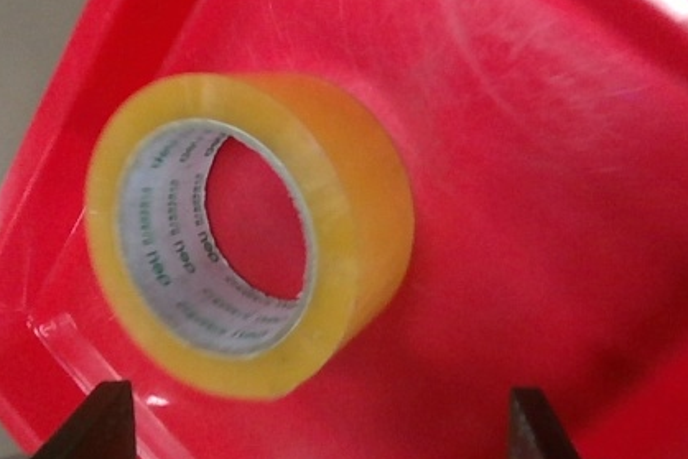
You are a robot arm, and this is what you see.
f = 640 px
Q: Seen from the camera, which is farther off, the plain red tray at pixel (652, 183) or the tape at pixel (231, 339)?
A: the tape
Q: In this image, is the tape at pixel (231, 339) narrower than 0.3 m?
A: Yes.
